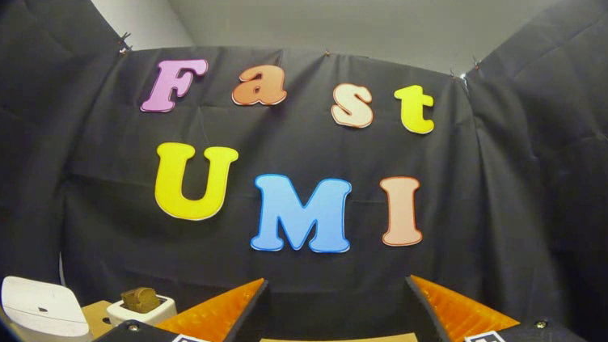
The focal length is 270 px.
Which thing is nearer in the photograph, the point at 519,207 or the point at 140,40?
the point at 519,207

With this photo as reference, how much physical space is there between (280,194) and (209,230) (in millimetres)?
311

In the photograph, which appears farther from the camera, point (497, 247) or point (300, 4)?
point (300, 4)

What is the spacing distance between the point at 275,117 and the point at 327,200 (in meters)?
0.444

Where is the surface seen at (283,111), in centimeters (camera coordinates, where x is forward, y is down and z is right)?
(108.1, -28.9, -9.1)

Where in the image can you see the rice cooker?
[36,310]

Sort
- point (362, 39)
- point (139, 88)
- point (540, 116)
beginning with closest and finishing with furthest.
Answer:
1. point (540, 116)
2. point (139, 88)
3. point (362, 39)

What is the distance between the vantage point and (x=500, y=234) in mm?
724

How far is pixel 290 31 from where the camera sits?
2.463 m

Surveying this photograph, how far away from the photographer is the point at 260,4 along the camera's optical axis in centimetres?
208.7

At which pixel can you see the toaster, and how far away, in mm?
(154, 314), 480 mm

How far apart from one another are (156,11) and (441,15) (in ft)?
9.339

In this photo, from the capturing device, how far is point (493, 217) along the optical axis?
2.545 ft

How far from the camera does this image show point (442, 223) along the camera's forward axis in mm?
952

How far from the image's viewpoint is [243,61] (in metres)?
1.155

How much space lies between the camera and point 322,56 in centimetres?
120.9

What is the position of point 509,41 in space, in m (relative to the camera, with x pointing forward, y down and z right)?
(0.756, -0.687, 0.915)

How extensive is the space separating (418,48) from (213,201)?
2648 mm

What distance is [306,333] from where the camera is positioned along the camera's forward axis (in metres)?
0.810
